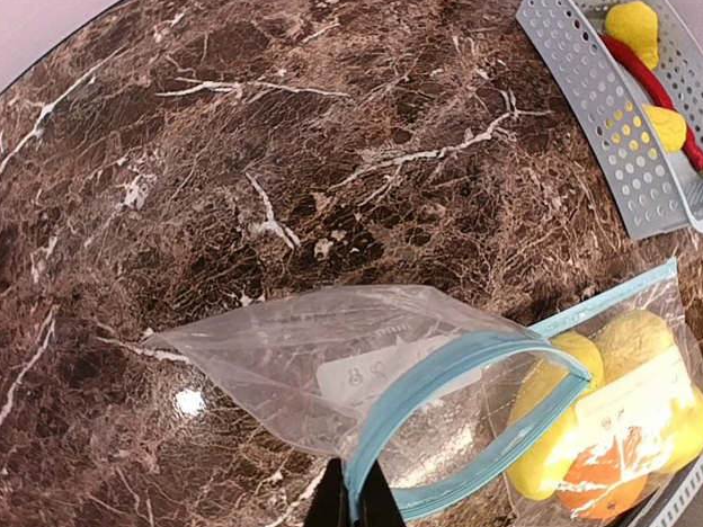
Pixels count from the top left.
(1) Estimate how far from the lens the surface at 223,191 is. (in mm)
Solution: ~278 mm
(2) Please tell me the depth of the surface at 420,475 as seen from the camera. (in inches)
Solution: ~9.8 in
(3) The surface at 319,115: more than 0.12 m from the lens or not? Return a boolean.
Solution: true
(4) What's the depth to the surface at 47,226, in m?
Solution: ~0.261 m
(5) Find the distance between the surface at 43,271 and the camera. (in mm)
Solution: ~254 mm
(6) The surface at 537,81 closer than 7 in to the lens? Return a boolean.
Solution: false
